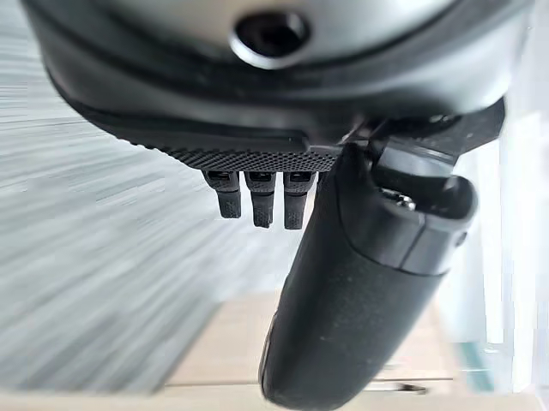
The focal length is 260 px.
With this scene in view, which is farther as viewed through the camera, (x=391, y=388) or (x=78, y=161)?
(x=78, y=161)

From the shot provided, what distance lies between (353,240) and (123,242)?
1.027 meters

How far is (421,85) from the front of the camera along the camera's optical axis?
0.148 feet

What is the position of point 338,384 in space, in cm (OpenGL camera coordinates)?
(1.5, -5.0, -7.7)

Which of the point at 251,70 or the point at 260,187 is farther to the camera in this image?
the point at 260,187

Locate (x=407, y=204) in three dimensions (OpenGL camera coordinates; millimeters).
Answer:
(26, 2, -56)

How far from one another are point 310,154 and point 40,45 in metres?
0.062

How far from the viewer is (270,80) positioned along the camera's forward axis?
47 mm

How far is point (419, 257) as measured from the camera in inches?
2.13

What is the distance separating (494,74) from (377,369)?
7.5 cm

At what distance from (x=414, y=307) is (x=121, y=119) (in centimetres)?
7.9

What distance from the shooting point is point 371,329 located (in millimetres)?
66

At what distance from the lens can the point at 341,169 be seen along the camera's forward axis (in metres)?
0.062

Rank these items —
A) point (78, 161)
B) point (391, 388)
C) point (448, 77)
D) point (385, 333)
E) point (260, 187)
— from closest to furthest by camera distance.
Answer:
1. point (448, 77)
2. point (385, 333)
3. point (260, 187)
4. point (391, 388)
5. point (78, 161)

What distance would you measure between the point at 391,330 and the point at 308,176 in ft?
0.231

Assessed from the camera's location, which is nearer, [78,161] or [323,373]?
[323,373]

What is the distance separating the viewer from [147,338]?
35.20 inches

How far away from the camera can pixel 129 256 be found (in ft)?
2.994

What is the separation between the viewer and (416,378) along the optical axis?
54.5 centimetres

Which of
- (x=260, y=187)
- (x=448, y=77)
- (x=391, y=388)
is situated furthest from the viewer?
(x=391, y=388)

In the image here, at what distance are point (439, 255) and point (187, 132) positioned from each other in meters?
0.061

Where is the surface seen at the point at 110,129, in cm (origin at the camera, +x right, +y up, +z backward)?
(-4.2, 2.0, -6.3)

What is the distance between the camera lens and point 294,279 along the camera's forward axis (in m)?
0.073
